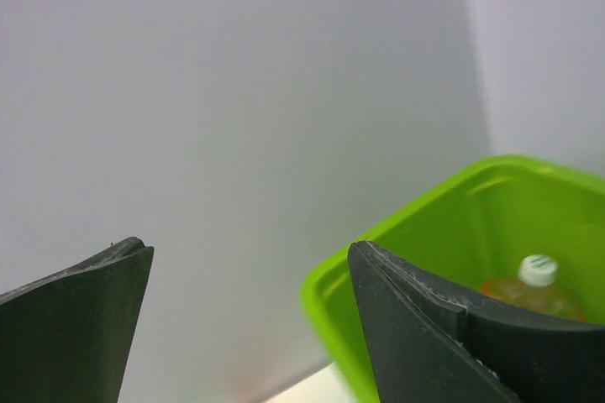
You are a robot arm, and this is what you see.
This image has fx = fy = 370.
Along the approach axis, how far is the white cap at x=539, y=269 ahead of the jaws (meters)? ~0.112 m
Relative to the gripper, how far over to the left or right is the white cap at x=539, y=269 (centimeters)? Right by 31.2 cm
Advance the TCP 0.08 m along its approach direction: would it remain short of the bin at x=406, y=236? Yes
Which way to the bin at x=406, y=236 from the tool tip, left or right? Right
